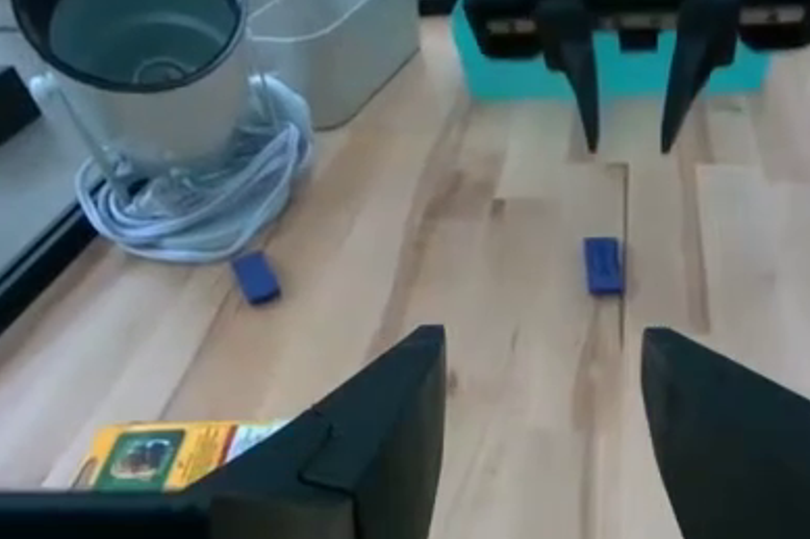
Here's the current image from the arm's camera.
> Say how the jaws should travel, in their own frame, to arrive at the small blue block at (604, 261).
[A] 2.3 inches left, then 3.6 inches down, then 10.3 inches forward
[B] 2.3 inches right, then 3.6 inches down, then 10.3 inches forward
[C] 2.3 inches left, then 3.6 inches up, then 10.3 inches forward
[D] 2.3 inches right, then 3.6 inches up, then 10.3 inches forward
B
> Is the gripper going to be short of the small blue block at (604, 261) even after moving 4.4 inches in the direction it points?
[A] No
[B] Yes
B
